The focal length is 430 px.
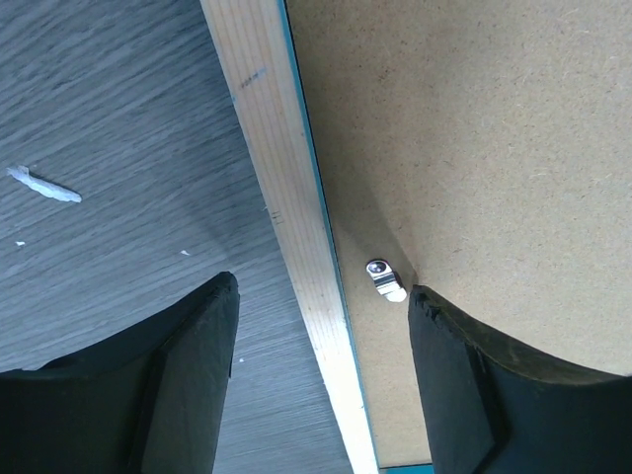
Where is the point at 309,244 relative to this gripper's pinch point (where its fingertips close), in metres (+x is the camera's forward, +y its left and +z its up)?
(-0.010, 0.005, 0.016)

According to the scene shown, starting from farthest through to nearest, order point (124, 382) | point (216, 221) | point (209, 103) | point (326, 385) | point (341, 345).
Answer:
point (326, 385)
point (341, 345)
point (216, 221)
point (209, 103)
point (124, 382)

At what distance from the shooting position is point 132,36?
103 mm

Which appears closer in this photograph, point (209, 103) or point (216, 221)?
point (209, 103)

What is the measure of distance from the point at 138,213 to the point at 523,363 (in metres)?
0.120

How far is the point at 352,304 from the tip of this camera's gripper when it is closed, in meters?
0.028

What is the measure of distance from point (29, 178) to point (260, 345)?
0.111 m

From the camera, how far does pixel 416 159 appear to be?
12.4cm

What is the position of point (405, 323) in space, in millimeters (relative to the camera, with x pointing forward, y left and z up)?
(181, -38, -37)

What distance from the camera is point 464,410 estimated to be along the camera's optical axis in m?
0.087

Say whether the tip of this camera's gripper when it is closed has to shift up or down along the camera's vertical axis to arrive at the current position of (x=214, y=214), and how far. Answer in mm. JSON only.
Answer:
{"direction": "up", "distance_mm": 26}

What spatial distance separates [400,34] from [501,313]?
12.2 centimetres

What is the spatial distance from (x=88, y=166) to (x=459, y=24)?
0.360 ft

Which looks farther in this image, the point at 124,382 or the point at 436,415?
the point at 436,415

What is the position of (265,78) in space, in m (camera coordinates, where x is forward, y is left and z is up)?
(0.100, 0.012, 0.037)

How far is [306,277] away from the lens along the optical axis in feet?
0.493

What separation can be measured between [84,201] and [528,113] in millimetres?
135

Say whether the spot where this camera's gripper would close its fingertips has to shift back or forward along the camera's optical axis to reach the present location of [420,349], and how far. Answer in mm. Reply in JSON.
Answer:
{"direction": "back", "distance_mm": 21}

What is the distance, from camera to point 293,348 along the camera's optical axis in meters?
0.197

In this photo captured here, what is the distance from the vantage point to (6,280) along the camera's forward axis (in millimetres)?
164

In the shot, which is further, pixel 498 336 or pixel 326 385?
pixel 326 385

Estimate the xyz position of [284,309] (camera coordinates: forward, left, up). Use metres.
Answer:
(0.177, 0.013, -0.030)

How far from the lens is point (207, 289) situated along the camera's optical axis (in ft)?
0.431

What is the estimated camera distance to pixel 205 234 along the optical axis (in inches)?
5.82

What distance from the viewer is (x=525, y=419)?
6.0cm

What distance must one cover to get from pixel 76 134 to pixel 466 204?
0.118 metres

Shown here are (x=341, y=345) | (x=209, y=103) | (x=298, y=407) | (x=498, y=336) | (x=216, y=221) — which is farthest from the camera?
(x=298, y=407)
